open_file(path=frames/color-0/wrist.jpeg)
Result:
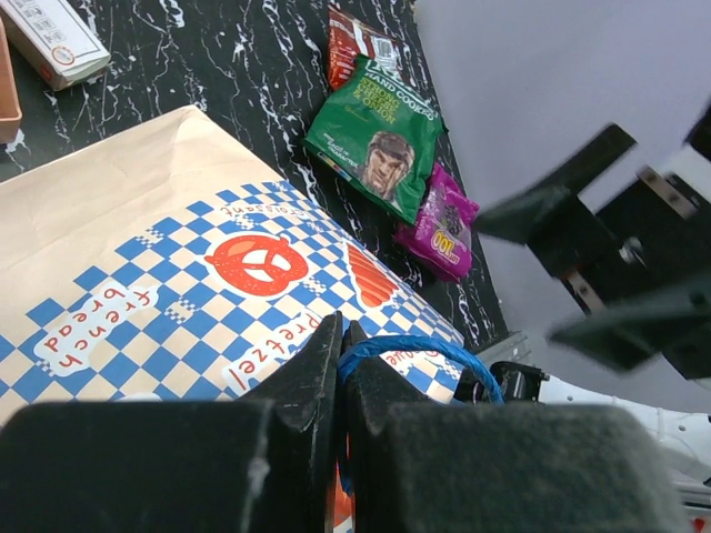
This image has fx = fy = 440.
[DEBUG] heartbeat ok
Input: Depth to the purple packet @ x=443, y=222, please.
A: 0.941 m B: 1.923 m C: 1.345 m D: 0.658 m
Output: D
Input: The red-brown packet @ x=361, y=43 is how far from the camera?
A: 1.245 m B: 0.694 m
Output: B
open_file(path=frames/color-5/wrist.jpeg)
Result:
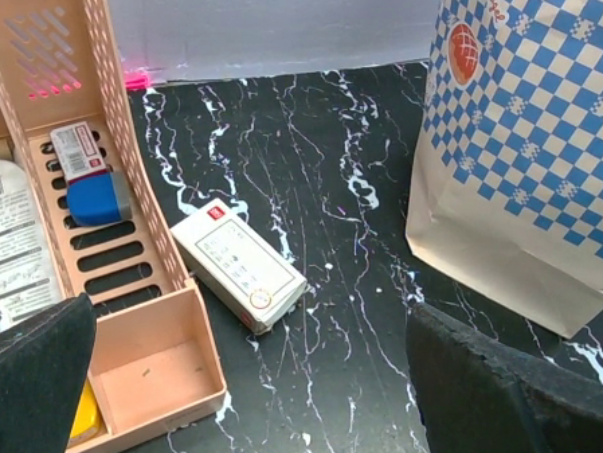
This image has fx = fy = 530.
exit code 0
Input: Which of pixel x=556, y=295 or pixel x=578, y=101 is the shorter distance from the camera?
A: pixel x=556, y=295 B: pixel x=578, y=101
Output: B
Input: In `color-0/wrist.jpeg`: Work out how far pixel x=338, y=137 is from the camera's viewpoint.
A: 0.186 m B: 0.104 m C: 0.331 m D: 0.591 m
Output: D
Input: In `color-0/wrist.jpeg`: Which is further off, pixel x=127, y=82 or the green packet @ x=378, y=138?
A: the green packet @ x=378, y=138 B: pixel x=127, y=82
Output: A
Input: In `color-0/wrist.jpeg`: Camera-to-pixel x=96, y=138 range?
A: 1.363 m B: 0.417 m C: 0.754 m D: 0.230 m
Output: B
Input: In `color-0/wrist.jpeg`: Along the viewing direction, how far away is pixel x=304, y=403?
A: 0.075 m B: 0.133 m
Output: A
